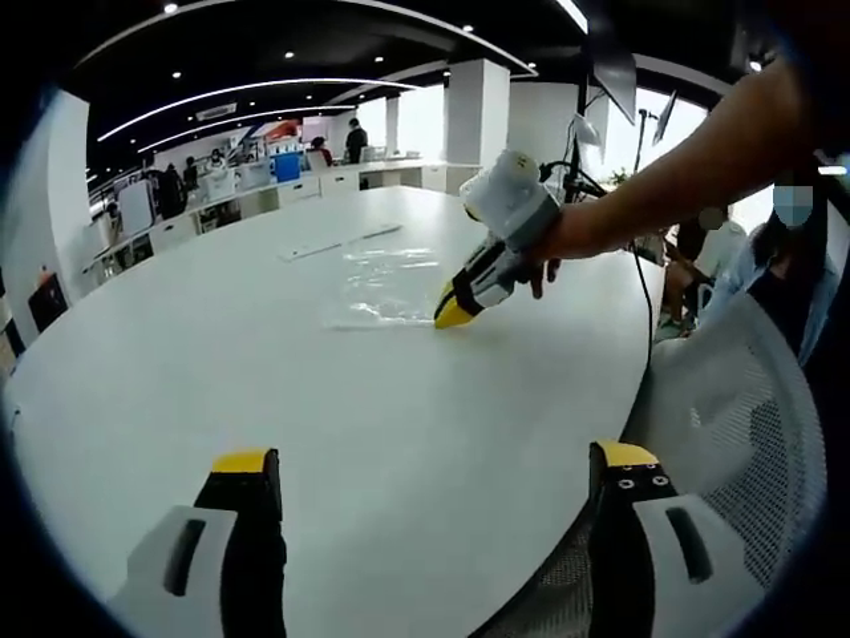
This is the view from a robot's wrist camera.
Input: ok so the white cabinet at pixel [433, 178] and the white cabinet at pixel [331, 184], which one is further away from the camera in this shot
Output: The white cabinet at pixel [433, 178].
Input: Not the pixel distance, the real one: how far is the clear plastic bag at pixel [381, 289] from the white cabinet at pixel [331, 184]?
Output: Approx. 2.319 meters.
